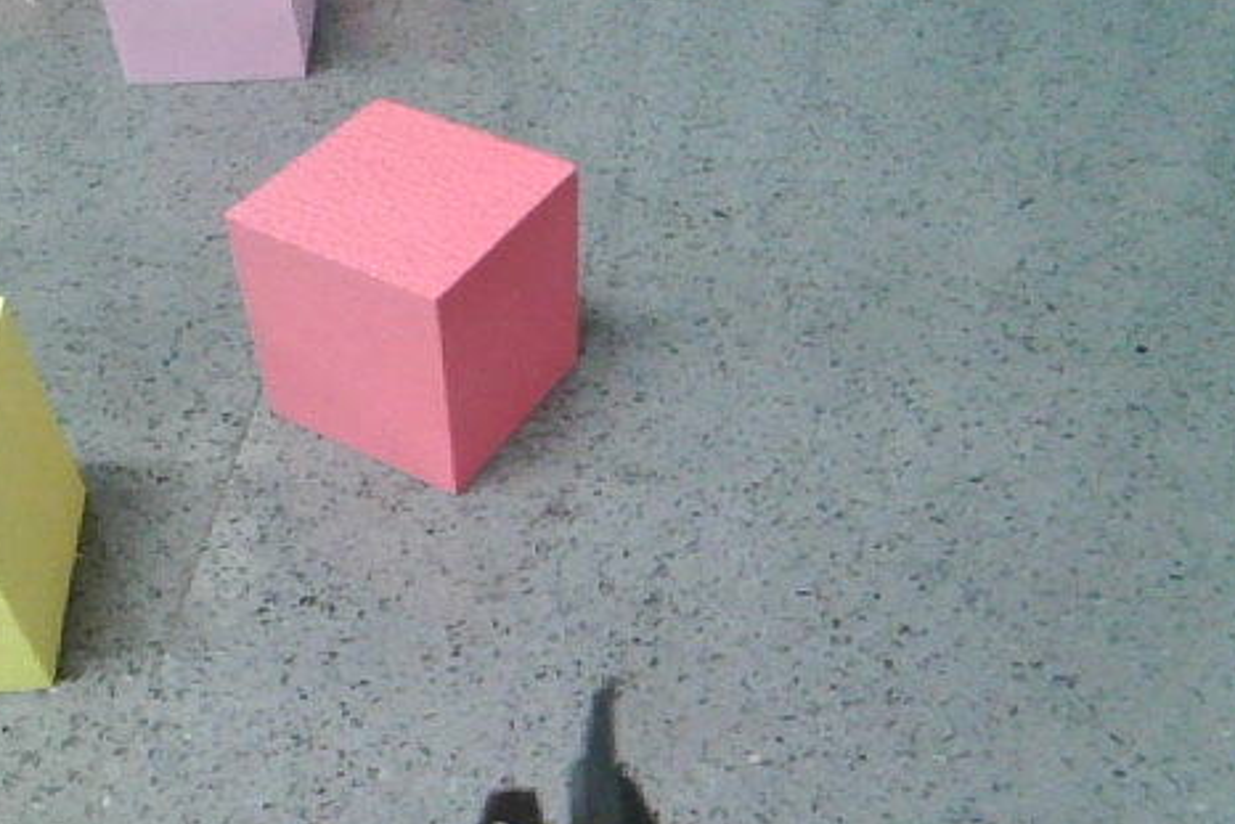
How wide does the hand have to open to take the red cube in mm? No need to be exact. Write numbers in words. ninety-six millimetres
